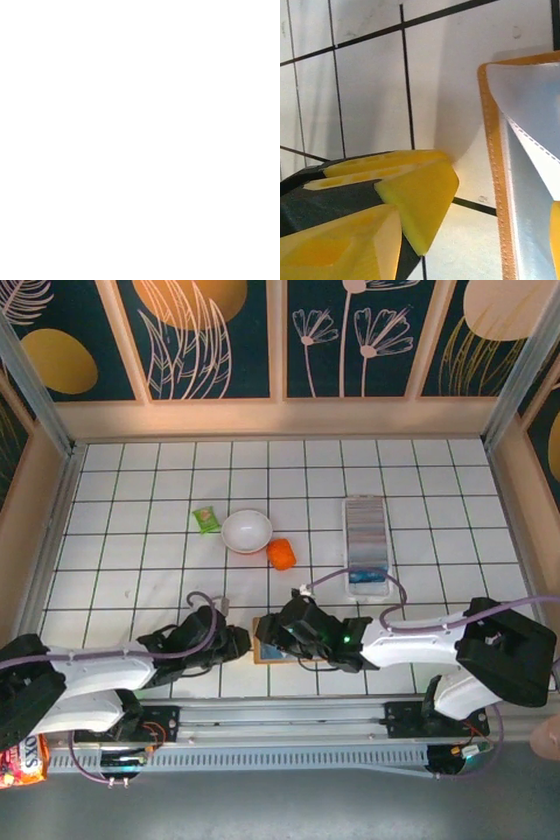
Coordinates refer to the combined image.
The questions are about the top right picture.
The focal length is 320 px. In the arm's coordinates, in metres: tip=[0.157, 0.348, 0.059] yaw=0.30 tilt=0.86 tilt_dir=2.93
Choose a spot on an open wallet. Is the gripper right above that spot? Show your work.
Open wallet: at (496, 171)
Going straight down, the gripper lands at: (544, 187)
Offset right in the image ~ -0.028 m
Offset up in the image ~ -0.001 m
Image right, in the arm's axes = (cos(yaw), sin(yaw)) = (cos(0.30), sin(0.30)) = (0.955, 0.296)
Image up, in the arm's axes = (-sin(yaw), cos(yaw)) = (-0.296, 0.955)
Move = offset right * image right + offset up * image up = -0.028 * (0.955, 0.296) + (-0.001) * (-0.296, 0.955) = (-0.026, -0.009) m
Goal = tip + move = (0.157, 0.348) + (-0.026, -0.009) = (0.131, 0.339) m
Distance to move = sqrt((-0.026)**2 + (-0.009)**2) = 0.028 m
Lined up (within 0.02 m)? 0.028 >= 0.02, so no
